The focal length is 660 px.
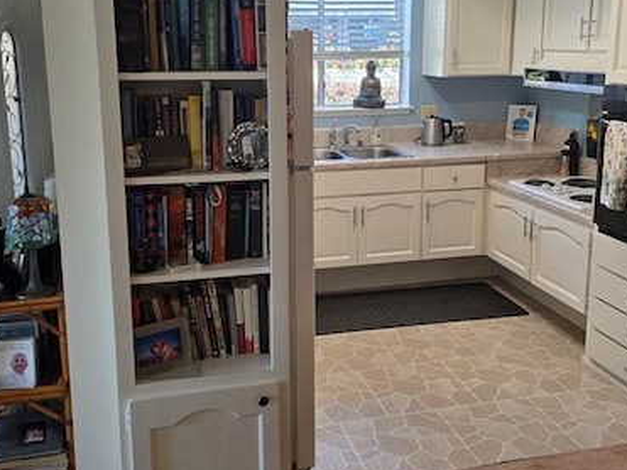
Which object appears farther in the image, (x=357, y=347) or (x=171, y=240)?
(x=357, y=347)

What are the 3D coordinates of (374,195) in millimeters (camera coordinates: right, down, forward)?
(374, -250, 4047)

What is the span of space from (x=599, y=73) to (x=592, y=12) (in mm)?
336

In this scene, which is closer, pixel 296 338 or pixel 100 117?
pixel 100 117

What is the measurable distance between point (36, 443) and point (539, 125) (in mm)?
3661

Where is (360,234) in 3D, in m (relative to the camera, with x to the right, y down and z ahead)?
(0.29, -0.01, 4.10)

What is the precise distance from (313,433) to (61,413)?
93cm

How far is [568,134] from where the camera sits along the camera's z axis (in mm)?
4285

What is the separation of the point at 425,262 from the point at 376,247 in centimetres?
54

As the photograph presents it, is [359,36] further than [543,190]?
Yes

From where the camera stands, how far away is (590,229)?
3.34 metres

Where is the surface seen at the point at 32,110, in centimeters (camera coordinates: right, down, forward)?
(-147, -66, 341)

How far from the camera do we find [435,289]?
451 centimetres

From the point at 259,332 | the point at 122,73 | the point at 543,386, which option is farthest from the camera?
the point at 543,386

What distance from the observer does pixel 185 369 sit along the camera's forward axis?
207 centimetres

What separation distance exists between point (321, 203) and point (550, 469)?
1.93 m

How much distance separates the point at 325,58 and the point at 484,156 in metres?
1.28

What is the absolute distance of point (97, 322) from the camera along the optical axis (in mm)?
2080

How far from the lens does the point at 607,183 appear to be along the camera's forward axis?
9.96 feet

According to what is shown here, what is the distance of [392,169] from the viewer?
4027 millimetres

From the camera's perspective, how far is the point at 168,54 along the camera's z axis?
1.88 m

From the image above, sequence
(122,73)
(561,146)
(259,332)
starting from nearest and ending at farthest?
(122,73)
(259,332)
(561,146)

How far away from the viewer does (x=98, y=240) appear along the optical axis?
6.58ft
